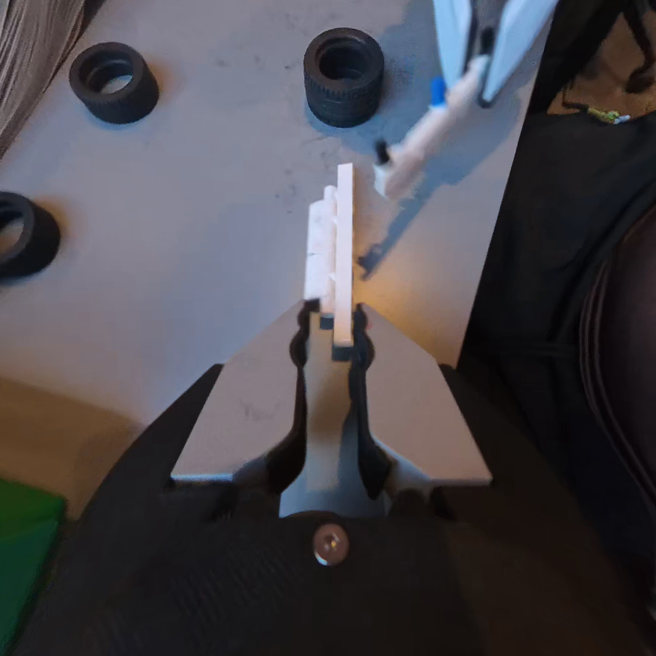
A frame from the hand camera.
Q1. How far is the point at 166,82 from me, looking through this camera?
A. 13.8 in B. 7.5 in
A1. B

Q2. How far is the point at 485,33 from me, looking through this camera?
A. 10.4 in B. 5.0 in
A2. B

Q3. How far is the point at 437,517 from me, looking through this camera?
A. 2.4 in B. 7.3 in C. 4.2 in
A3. A

